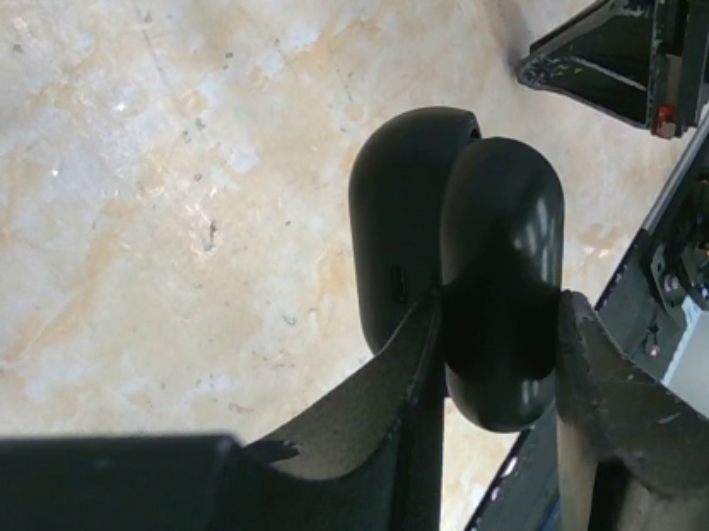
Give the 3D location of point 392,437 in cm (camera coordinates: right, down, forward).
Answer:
(0.4, 1.8, 8.2)

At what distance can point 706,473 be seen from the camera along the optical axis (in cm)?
6.4

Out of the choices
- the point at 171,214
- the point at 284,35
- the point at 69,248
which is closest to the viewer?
the point at 69,248

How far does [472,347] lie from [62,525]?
10.7 centimetres

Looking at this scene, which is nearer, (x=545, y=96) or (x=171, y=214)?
(x=171, y=214)

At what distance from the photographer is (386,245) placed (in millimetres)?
149

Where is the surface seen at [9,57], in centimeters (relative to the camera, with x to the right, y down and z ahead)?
(-10.0, -6.2, 23.8)

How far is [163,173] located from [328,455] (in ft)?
0.701

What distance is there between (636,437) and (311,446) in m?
0.035

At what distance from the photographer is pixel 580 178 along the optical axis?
0.455 metres

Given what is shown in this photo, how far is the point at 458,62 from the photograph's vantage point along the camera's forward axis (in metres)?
0.368

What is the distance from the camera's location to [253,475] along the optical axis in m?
0.043

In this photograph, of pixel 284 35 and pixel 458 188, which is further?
pixel 284 35

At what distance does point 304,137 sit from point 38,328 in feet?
0.392

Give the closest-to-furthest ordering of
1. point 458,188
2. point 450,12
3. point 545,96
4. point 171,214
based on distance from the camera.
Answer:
1. point 458,188
2. point 171,214
3. point 450,12
4. point 545,96

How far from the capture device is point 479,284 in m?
0.131

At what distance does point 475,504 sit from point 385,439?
1.189 ft

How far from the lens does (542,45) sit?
0.377 meters

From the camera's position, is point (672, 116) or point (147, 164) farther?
point (672, 116)

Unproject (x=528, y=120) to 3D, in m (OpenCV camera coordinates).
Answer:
(0.100, -0.084, 0.412)

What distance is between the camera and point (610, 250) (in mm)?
493

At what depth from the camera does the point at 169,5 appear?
0.267m

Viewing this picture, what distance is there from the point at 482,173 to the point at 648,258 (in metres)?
0.440
